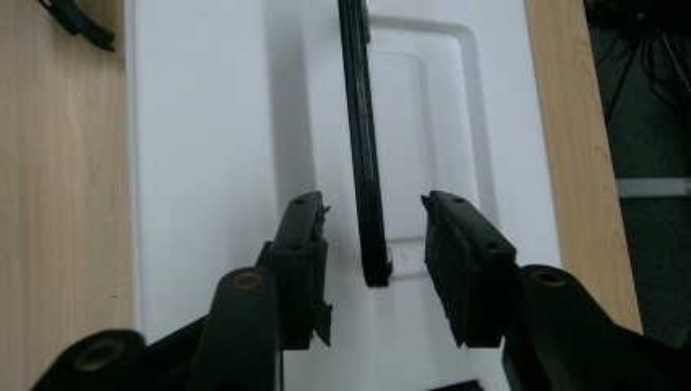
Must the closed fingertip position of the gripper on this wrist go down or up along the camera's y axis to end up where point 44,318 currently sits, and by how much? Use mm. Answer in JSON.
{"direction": "down", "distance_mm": 73}

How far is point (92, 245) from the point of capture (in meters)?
0.238

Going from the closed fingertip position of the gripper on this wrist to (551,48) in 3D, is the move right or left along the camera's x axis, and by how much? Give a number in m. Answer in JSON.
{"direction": "right", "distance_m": 0.205}

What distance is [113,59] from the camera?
0.834 feet

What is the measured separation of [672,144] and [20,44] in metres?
1.740

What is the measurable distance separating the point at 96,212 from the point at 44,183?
1.45 inches

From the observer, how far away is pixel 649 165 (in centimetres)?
122.8

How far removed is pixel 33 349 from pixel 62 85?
0.175 meters

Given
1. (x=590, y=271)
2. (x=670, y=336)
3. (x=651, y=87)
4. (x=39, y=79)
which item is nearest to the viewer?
(x=39, y=79)

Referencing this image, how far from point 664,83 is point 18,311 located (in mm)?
1801

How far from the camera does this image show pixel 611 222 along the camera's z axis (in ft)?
1.188

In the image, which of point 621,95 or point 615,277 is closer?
point 615,277

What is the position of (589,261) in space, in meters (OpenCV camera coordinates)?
(0.242, 0.066, 0.349)

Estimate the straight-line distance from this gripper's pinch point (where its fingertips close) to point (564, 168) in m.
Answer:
0.321

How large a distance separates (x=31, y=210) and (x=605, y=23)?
5.357 ft

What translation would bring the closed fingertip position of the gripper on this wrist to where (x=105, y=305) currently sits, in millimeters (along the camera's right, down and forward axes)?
(-170, 68, 124)

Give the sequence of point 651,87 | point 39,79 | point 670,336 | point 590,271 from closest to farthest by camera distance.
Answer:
1. point 39,79
2. point 590,271
3. point 670,336
4. point 651,87

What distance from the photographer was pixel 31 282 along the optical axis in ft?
0.745

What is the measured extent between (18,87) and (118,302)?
0.159m

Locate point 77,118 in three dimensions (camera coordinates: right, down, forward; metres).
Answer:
(-0.186, -0.054, 0.244)

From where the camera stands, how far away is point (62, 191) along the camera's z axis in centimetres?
23.7

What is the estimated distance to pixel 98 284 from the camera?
237 mm

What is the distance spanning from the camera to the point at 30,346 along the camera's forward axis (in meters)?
0.223

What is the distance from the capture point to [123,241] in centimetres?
24.3

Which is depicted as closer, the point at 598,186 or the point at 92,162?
the point at 92,162

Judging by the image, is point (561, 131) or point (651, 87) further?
point (651, 87)

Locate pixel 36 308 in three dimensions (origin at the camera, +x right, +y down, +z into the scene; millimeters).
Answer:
(-198, 73, 226)
